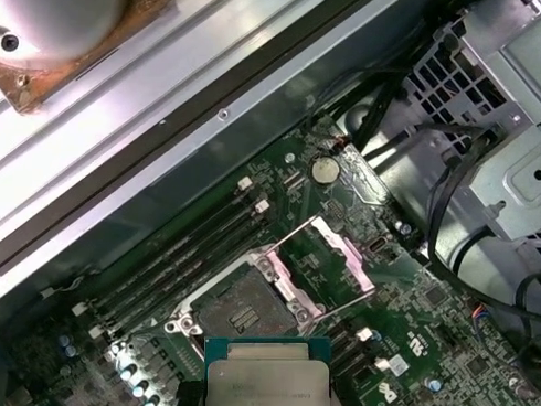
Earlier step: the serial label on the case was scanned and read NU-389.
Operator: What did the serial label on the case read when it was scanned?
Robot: NU-389
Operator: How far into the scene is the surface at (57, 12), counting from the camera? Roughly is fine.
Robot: 12 inches
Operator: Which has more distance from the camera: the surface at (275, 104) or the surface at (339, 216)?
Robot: the surface at (339, 216)
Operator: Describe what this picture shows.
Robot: A processor chip at the bottom edge of the view is near an open socket on a green circuit board inside a metal computer case, with memory slots, cables and a round coin battery around it.
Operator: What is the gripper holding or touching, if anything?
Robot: It appears to be holding a processor chip with a silver metal top and a green edge.
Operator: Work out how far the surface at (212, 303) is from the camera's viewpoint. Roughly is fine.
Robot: 12 inches
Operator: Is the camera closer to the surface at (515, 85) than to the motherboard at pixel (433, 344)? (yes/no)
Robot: yes
